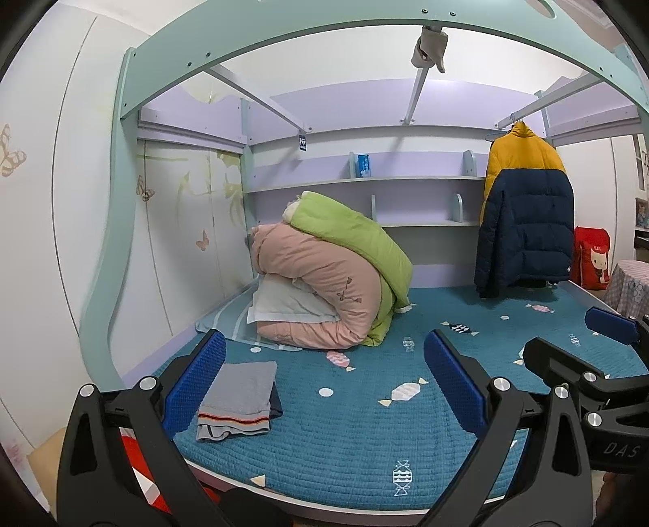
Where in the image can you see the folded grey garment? (239, 395)
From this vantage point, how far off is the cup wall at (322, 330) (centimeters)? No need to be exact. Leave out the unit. cup wall not found
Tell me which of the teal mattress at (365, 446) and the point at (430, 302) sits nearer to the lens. teal mattress at (365, 446)
